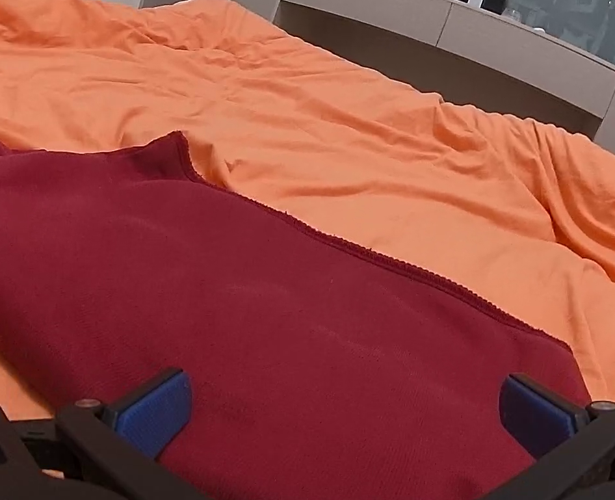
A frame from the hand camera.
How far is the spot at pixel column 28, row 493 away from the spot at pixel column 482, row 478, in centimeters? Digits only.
18.1
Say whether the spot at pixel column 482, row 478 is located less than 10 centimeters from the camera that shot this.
Nope.
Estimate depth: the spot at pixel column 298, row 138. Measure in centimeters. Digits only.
68.4
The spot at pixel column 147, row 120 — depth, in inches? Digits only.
22.0
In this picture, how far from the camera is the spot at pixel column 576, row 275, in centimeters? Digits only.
48.4
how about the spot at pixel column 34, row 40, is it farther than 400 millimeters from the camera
Yep.
